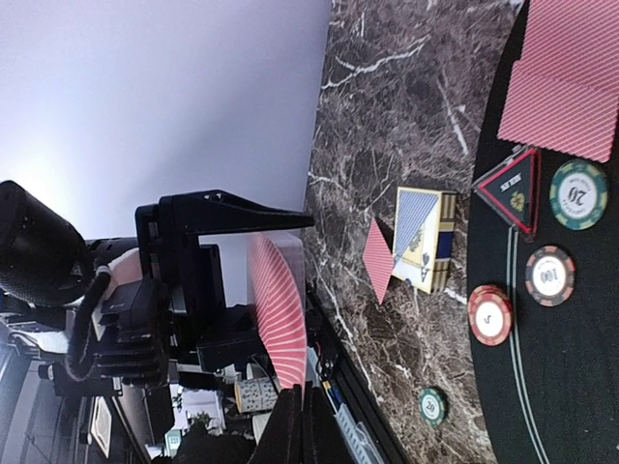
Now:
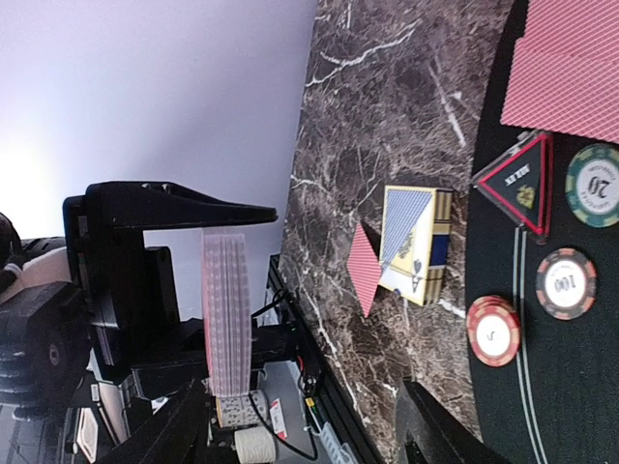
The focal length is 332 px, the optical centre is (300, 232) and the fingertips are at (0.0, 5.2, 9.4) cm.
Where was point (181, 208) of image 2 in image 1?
[239, 215]
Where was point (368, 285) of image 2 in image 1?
[382, 275]
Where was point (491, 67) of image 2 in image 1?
[492, 85]
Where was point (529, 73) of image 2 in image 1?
[524, 94]
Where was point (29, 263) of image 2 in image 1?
[112, 264]
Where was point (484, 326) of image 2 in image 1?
[482, 311]
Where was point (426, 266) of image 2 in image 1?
[433, 259]
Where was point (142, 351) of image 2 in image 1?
[201, 333]
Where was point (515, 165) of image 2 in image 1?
[509, 174]
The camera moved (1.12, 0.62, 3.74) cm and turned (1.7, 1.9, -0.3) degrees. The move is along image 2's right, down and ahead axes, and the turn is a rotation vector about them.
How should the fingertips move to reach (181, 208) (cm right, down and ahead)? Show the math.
Same point in image 1: (239, 215)
Lens distortion: too large to triangulate
Estimated depth ~ 13.9 cm
Right of the camera ~ -5.2 cm
Down from the camera ~ -1.1 cm
From the fingertips = (right, down, depth) - fingertips = (-5.2, -1.1, 13.9) - (0.0, 5.2, 9.4) = (-5.2, -6.3, 4.5) cm
Is that point where the fingertips would close? no
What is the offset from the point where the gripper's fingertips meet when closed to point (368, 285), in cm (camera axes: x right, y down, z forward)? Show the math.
Same point in image 1: (382, 275)
Lens distortion: small
Corrected for the turn = (382, 275) rotated by (-1.7, -1.9, 0.3) degrees = (370, 285)
Disparity in x = 370 - 368 = 2 px, too small to triangulate
Estimated depth ~ 31.9 cm
Right of the camera ~ 6.8 cm
Down from the camera ~ 5.2 cm
From the fingertips = (right, down, depth) - fingertips = (6.8, 5.2, 31.9) - (0.0, 5.2, 9.4) = (6.8, 0.0, 22.5) cm
Is that point where the fingertips would close? no
